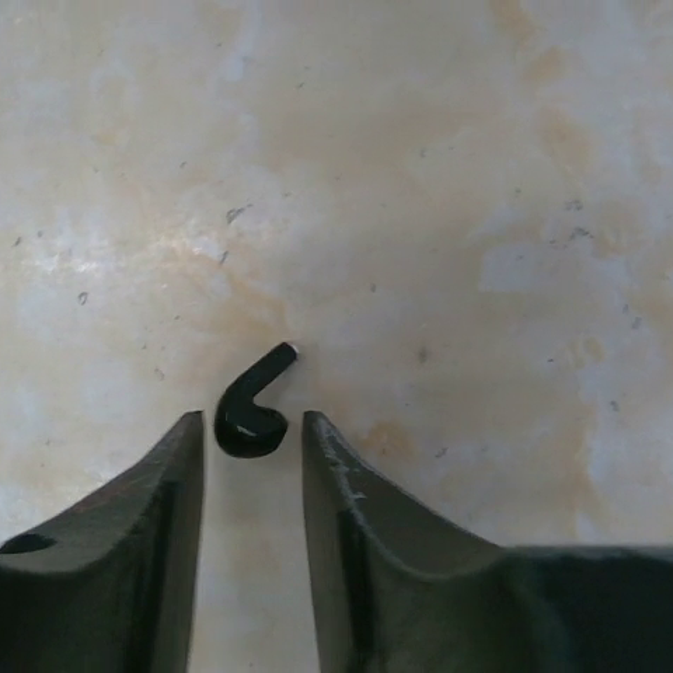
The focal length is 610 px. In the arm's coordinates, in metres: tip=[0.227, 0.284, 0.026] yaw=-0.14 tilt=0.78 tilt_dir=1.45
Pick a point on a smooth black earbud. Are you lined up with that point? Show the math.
Smooth black earbud: pixel (247, 424)
Where the gripper would land if lowered straight down: (256, 416)
Offset right in the image: about -0.002 m
Offset up in the image: about -0.002 m
Image right, in the arm's axes = (cos(yaw), sin(yaw)) = (cos(-0.14), sin(-0.14)) = (0.990, -0.140)
Image up, in the arm's axes = (-sin(yaw), cos(yaw)) = (0.140, 0.990)
Move = offset right * image right + offset up * image up = -0.002 * (0.990, -0.140) + (-0.002) * (0.140, 0.990) = (-0.002, -0.002) m
New position = tip + move = (0.227, 0.284) + (-0.002, -0.002) = (0.225, 0.282) m
Length of the move = sqrt((-0.002)^2 + (-0.002)^2) = 0.003 m
Lined up (within 0.02 m)? 0.003 < 0.02, so yes
